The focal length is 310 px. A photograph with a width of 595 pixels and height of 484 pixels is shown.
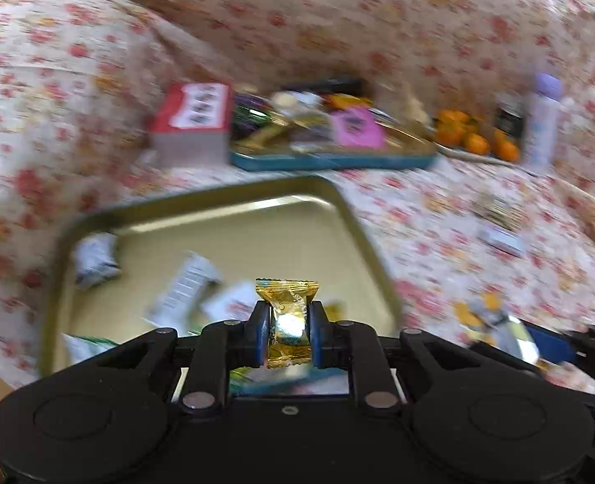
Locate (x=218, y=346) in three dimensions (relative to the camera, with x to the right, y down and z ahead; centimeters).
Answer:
(-2.3, 3.0, 8.3)

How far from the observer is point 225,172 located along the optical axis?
1.288 feet

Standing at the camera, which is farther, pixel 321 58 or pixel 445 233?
pixel 321 58

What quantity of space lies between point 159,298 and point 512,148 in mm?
583

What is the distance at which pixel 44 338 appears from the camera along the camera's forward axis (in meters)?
0.188

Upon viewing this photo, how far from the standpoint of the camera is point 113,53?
279mm

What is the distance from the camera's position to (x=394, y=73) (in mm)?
470

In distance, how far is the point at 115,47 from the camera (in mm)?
281

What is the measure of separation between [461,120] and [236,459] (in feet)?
1.974

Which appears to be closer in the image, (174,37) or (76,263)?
(76,263)

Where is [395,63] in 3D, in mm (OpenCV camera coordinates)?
(171, -306, 450)

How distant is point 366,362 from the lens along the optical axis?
0.252 feet

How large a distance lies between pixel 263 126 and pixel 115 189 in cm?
21.6

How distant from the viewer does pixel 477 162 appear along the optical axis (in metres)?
0.443

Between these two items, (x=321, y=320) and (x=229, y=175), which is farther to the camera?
(x=229, y=175)

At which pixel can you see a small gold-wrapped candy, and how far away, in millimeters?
(288, 319), 143 millimeters

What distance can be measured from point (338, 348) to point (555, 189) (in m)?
0.583

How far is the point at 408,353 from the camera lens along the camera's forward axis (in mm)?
85
